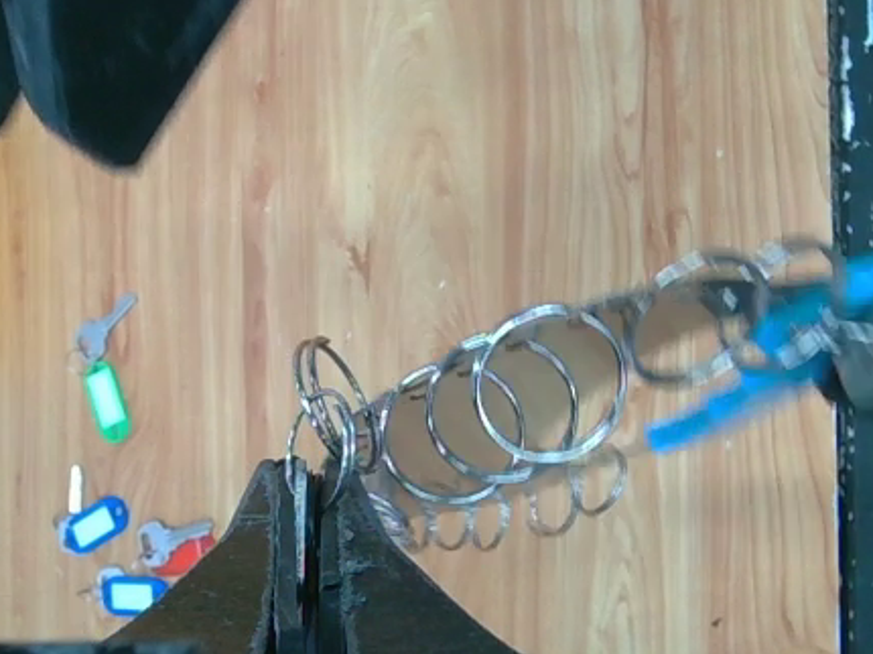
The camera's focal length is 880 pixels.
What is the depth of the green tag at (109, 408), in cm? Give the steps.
Actual size ≈ 4.6 cm
Opposite edges: (96, 365), (119, 441)
Size in the image = √((119 - 96)² + (441 - 365)²) = 79 px
Distance from the camera = focal length · actual size / size in the image = 880 · 4.6 / 79 = 51.2 cm
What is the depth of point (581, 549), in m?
0.382
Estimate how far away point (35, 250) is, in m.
0.541
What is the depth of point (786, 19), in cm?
34.5
